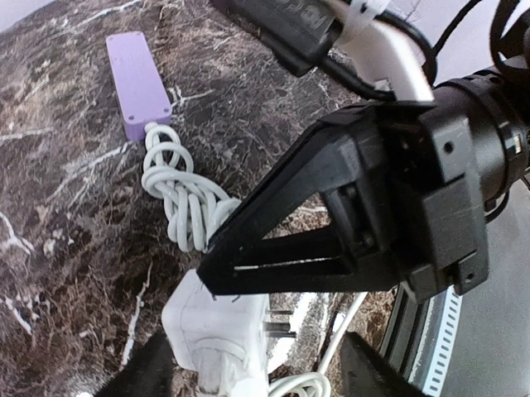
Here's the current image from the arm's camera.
the white plug side relative to gripper (left/right) = Left
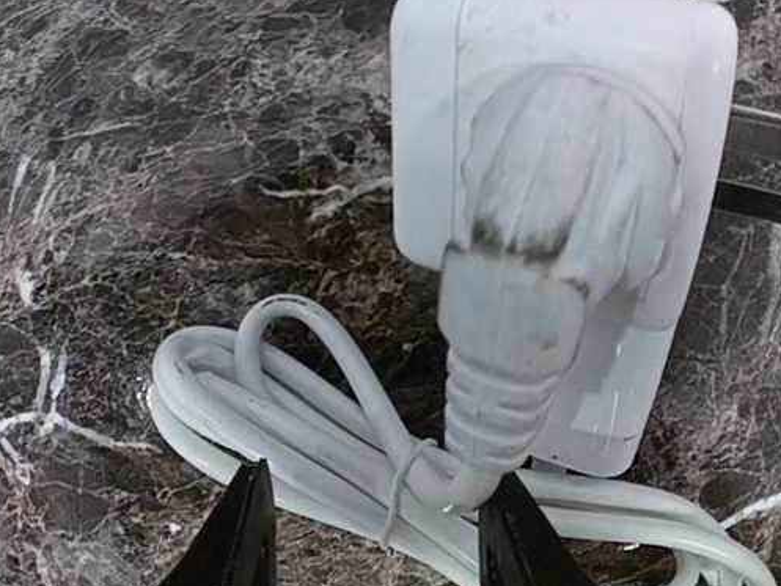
the white plug located at [575, 164] side relative to gripper (left/right) = Right
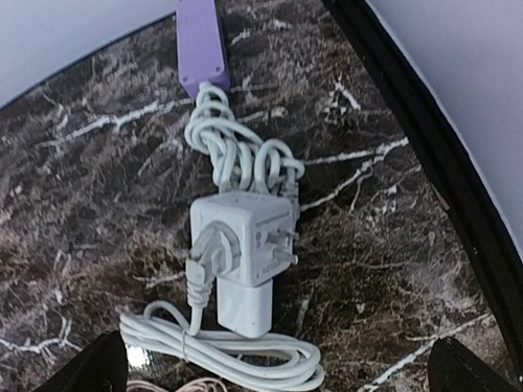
the white plug side relative to gripper (left/right) = Left
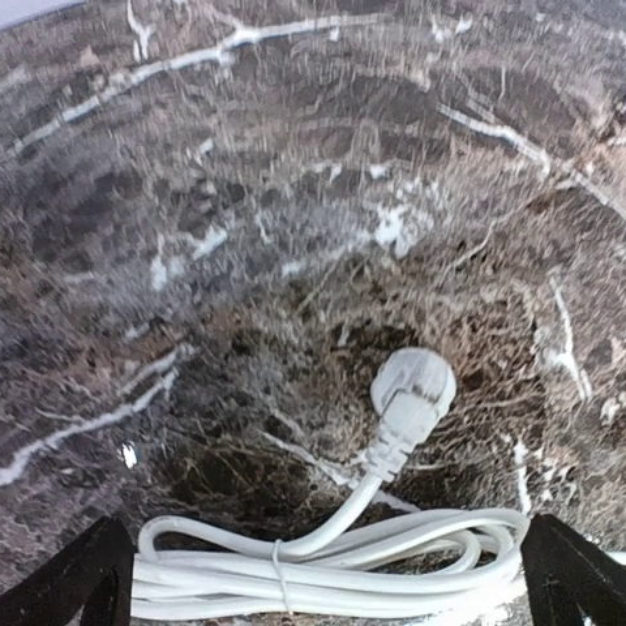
the plug located at [414, 385] side relative to gripper (left/right) = Right
